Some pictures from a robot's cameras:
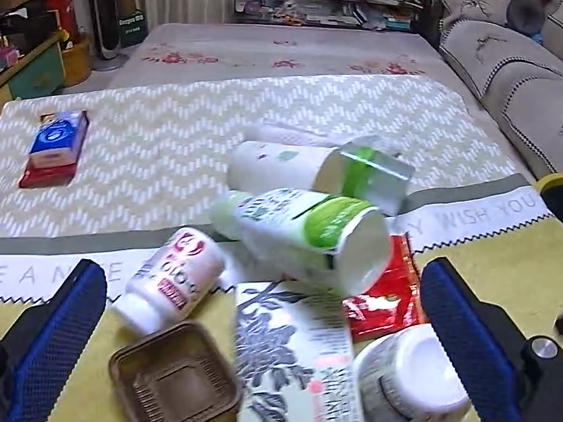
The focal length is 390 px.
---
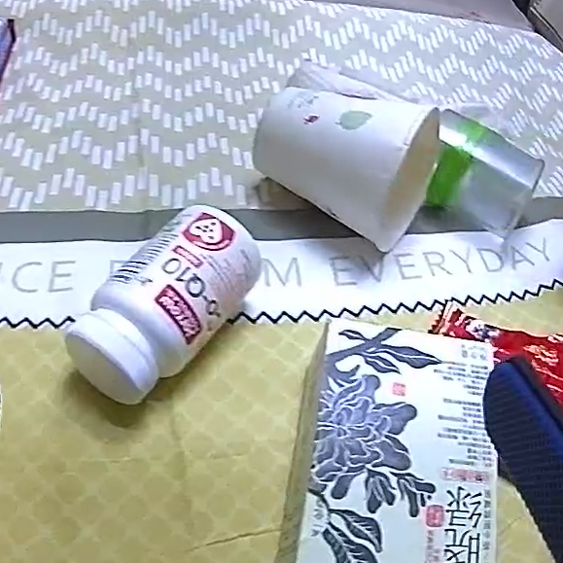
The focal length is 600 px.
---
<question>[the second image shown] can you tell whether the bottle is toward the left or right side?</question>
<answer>Left.</answer>
